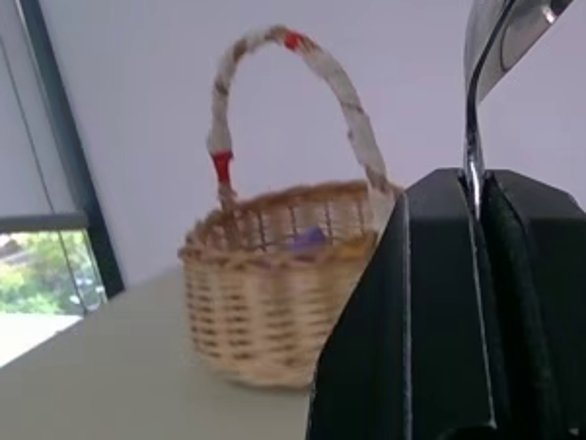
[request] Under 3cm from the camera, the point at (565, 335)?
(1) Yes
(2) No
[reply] 2
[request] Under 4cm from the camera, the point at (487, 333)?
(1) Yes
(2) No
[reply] 2
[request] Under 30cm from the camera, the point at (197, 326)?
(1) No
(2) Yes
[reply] 1
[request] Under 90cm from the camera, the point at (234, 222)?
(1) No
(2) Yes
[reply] 2
